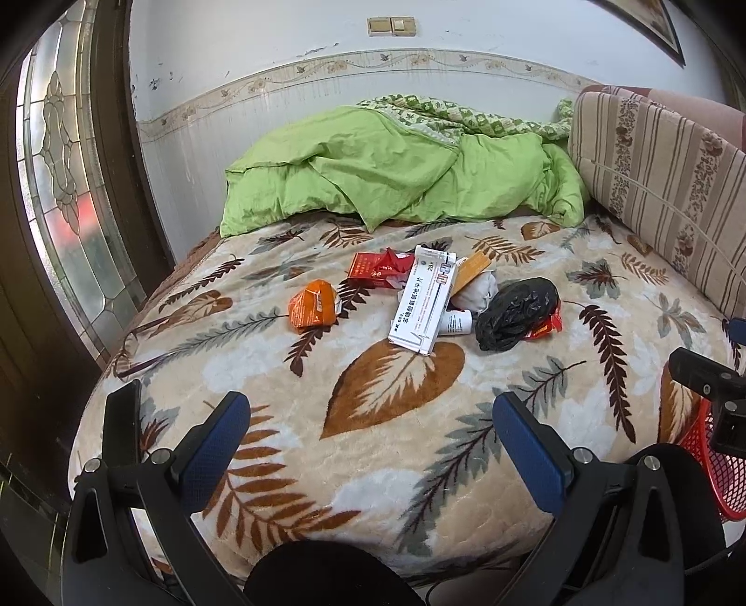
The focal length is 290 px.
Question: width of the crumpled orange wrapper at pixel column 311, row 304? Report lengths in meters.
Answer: roughly 0.064 meters

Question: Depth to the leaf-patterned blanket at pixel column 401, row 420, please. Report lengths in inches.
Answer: roughly 9.8 inches

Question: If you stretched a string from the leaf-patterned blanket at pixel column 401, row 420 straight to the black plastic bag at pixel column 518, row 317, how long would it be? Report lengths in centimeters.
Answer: roughly 16.5 centimeters

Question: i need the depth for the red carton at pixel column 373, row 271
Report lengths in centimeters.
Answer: roughly 42.8 centimeters

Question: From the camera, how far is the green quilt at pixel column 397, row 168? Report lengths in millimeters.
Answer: roughly 652 millimeters

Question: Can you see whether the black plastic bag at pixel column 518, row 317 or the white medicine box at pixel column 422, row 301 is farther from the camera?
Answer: the white medicine box

